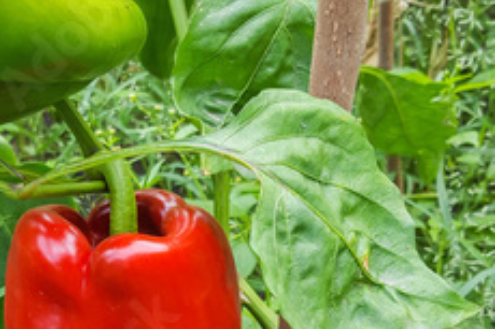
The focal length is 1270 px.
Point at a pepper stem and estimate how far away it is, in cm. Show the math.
Position in the image: (108, 170)
Edges: (65, 97), (136, 231)
Apparent size = √((136 − 65)² + (231 − 97)²) = 152 px
Physical size ≈ 4.9 cm
Distance from the camera = focal length × physical size / apparent size = 1270 × 4.9 / 152 = 40.9 cm
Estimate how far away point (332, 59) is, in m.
0.42
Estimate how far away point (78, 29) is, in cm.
36.5
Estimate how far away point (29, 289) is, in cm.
41.1
